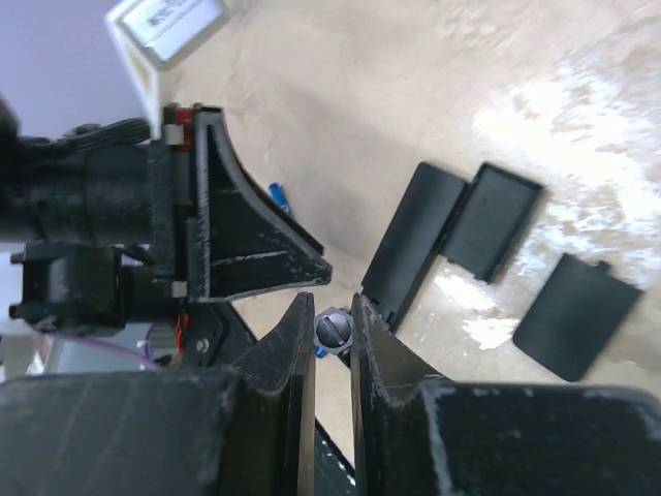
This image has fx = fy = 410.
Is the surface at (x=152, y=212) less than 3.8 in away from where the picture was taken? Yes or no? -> No
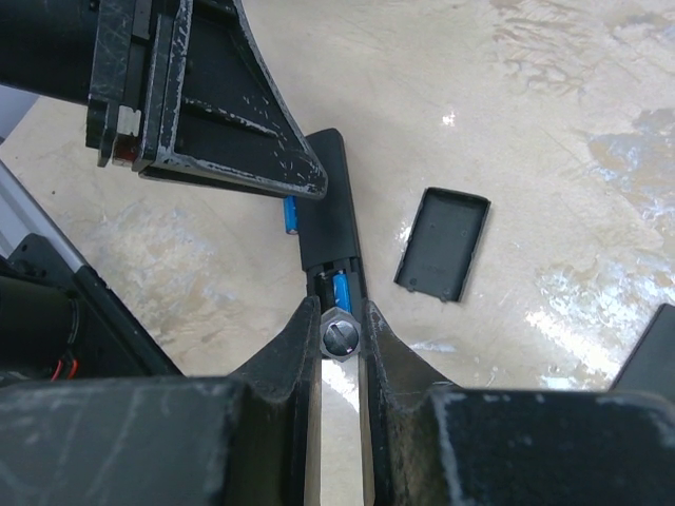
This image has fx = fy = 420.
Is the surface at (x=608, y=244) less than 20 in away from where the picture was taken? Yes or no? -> Yes
